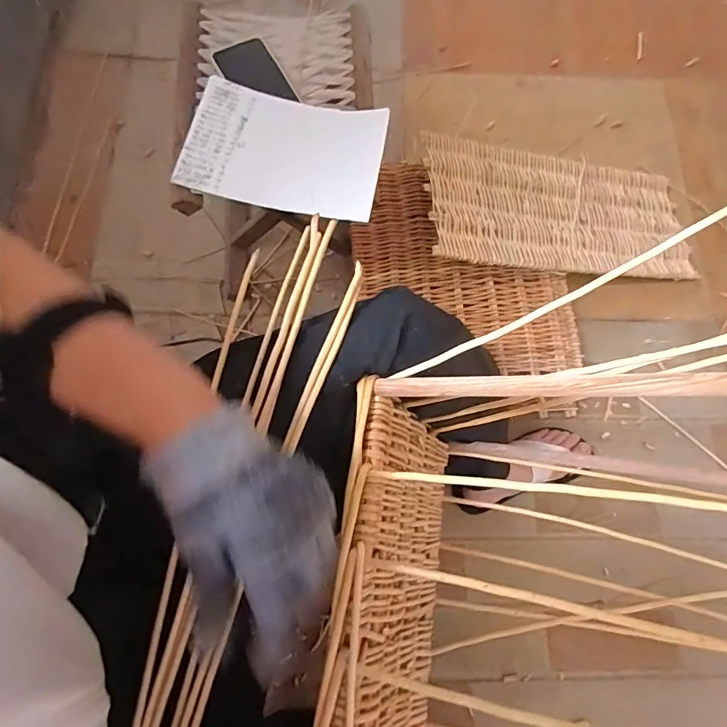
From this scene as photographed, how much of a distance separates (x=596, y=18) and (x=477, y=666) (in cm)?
132.1

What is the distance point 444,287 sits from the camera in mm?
761

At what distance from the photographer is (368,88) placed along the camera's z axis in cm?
60.6

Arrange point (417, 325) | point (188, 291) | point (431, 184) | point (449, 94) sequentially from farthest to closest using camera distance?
point (449, 94) > point (188, 291) > point (431, 184) > point (417, 325)

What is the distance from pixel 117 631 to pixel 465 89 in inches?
41.84

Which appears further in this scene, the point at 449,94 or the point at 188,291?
the point at 449,94

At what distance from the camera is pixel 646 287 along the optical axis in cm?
83.8

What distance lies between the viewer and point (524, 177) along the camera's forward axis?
2.623ft

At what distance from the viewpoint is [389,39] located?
0.991 m

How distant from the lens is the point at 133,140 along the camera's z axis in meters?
0.906

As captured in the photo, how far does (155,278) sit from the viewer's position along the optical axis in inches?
33.02

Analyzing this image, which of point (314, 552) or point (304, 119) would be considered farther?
point (304, 119)

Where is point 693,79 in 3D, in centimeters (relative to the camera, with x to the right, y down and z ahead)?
(71.1, -61.1, 97.1)

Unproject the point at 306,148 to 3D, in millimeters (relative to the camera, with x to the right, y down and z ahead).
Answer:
(-72, -272, 569)

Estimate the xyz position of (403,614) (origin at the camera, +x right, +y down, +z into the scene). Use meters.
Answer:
(0.039, 0.243, 0.437)

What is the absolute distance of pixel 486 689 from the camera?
2.219ft

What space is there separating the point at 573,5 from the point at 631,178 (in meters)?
0.476

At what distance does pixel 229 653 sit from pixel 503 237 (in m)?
0.685

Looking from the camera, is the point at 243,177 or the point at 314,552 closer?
the point at 314,552

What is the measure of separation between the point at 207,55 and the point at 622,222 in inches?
29.43

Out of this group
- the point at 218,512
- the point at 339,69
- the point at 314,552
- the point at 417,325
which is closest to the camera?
the point at 218,512

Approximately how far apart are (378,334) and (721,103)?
1.074 metres

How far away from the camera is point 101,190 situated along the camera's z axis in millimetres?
880
